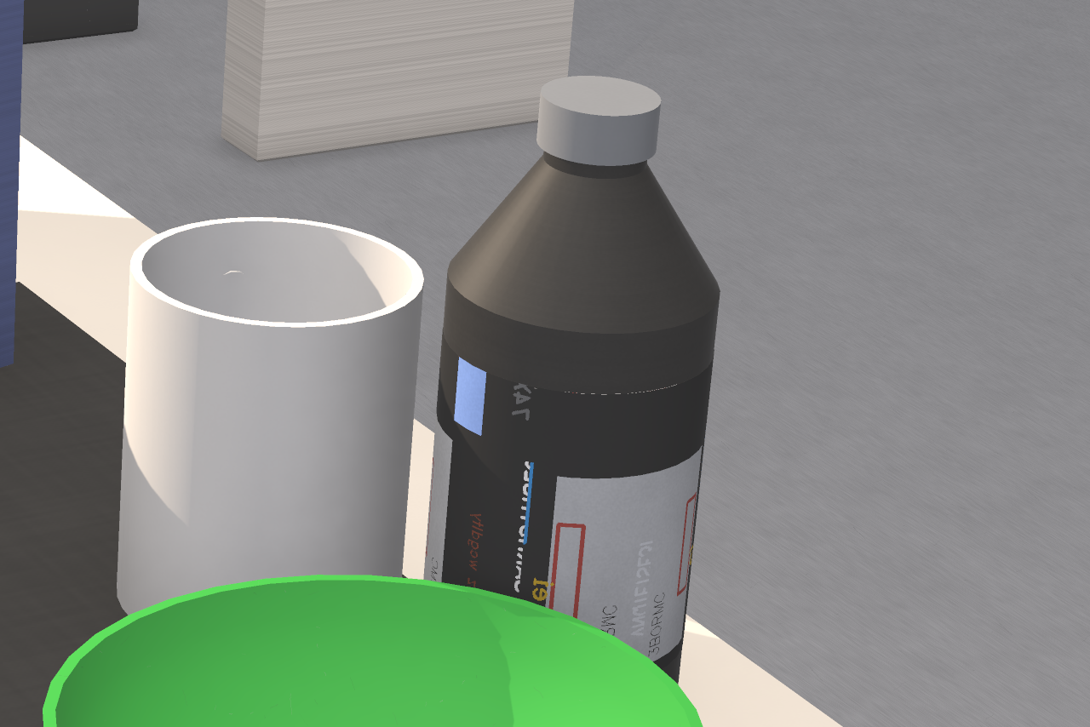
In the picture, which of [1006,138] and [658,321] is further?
[1006,138]

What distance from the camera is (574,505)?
952mm

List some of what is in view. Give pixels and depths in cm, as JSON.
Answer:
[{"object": "bottle", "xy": [577, 382], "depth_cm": 93.9}]

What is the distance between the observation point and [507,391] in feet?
3.099

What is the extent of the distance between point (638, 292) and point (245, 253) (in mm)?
145

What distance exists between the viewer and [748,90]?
13.524 ft

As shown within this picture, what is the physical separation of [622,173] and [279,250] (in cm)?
13.5

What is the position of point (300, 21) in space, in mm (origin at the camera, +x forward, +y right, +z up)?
(3754, -241, 337)

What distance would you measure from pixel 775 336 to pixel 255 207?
54.3 centimetres

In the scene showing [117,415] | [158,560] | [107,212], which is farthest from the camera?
[107,212]

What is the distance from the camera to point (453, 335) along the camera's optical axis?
3.140 ft

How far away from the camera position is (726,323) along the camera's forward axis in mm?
3501

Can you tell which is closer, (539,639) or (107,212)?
(539,639)

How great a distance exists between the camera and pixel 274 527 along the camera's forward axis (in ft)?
3.249

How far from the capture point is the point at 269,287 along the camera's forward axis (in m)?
1.043

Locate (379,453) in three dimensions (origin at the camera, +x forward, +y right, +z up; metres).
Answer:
(0.998, -0.043, -0.024)

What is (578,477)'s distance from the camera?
3.112 ft

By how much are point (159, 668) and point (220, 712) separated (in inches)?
0.77
